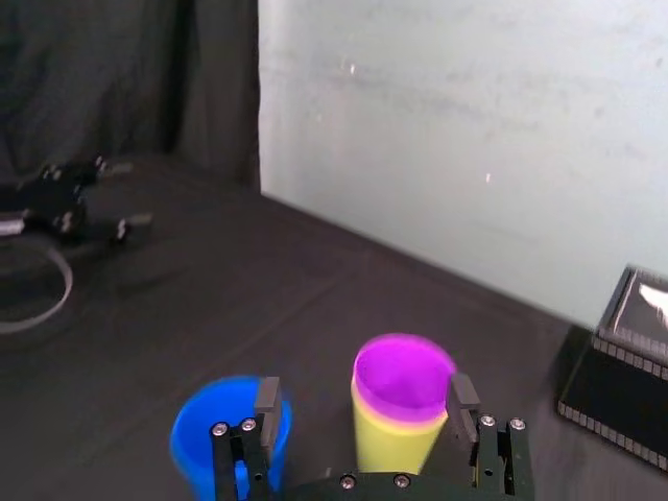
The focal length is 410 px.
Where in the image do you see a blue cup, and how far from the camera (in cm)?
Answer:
196,438, 24.6 cm
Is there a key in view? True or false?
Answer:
False.
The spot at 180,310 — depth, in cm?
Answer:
43.4
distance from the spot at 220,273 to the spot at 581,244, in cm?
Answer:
56.0
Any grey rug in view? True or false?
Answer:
False.
